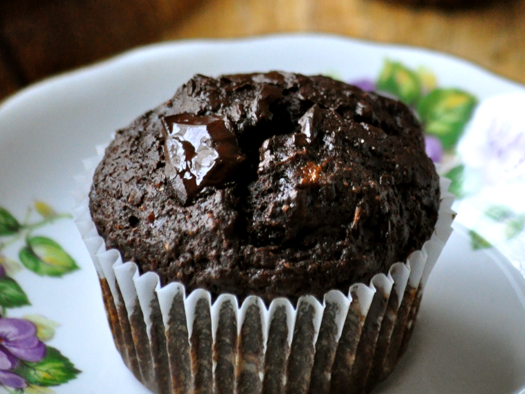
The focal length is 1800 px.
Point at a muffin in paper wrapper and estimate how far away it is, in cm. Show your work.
Pixel: (261, 334)
Endpoints: (111, 327), (407, 337)
Span in the image = √((407 - 111)² + (337 - 327)²) = 296 px
Physical span ≈ 5.6 cm
Distance = focal length · physical span / span in the image = 1800 · 5.6 / 296 = 34.1 cm
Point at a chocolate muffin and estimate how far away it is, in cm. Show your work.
Pixel: (264, 242)
Endpoints: (114, 338), (421, 142)
Span in the image = √((421 - 114)² + (338 - 142)²) = 364 px
Physical span ≈ 6.8 cm
Distance = focal length · physical span / span in the image = 1800 · 6.8 / 364 = 33.6 cm
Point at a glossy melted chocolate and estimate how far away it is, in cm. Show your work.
Pixel: (199, 153)
Endpoints: (190, 202), (203, 115)
Span in the image = √((203 - 190)² + (202 - 115)²) = 88 px
Physical span ≈ 1.6 cm
Distance = focal length · physical span / span in the image = 1800 · 1.6 / 88 = 32.7 cm
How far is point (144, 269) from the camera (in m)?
0.335
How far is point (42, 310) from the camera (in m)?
0.362
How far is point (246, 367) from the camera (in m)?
0.339
